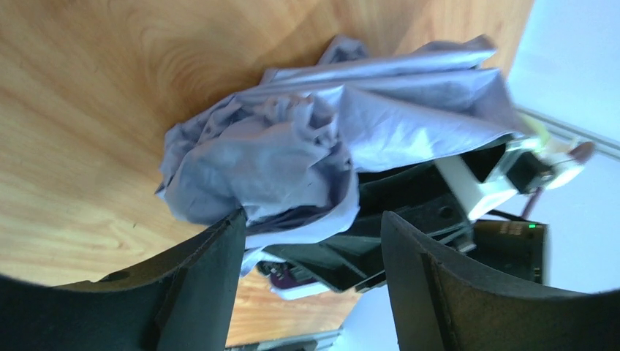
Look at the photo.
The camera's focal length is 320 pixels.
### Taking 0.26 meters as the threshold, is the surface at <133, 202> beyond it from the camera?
no

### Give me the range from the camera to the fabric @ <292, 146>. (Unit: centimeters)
14.4 centimeters

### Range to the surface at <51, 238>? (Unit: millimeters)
130 millimeters

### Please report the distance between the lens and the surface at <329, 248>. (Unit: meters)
0.194 meters

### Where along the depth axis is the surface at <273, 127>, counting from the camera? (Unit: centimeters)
14.5 centimeters

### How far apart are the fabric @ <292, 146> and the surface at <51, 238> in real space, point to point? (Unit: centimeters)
10.8 centimeters

